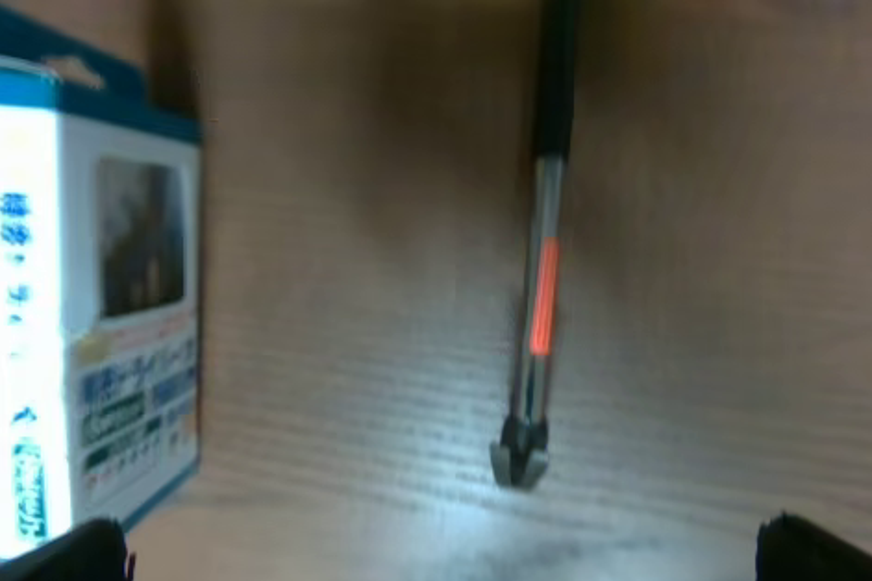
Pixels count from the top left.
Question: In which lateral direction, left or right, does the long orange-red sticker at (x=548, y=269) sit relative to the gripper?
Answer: right

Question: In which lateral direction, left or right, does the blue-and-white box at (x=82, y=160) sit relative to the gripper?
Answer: left

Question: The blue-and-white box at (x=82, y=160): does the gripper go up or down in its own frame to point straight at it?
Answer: up

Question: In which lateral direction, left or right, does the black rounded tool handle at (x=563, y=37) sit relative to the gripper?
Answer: right

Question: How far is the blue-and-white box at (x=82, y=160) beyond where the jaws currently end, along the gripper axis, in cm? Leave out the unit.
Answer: 8.2

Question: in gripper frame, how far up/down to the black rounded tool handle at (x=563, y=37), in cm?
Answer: 7.3 up

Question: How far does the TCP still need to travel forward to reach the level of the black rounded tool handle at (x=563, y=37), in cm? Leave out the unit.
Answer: 13.9

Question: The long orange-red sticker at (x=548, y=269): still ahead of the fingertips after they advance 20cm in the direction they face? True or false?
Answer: False.

